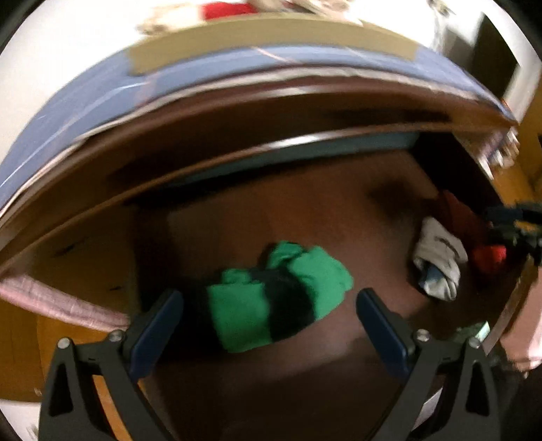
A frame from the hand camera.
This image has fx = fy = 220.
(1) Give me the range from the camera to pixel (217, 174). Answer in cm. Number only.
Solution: 25.0
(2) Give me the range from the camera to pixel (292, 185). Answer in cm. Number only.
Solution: 25.0
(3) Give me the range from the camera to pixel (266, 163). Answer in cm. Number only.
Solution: 26.3
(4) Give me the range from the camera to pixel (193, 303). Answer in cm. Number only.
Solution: 17.9
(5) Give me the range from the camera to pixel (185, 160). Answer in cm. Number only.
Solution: 13.7
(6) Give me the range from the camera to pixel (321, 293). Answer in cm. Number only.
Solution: 15.0
